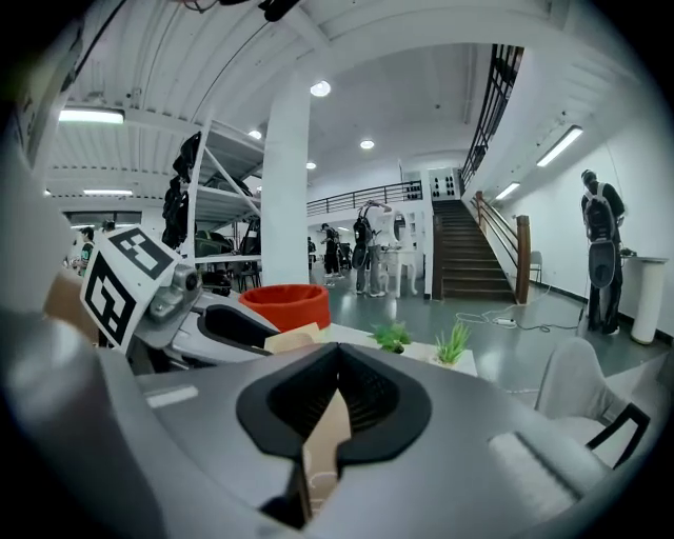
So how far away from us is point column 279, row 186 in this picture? 929 millimetres.
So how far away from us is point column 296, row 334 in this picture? 161 millimetres.
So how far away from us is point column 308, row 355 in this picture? 82 millimetres.
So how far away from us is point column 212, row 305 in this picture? 144 millimetres.
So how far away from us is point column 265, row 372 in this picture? 60 millimetres.
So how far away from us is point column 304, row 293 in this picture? 387 millimetres.
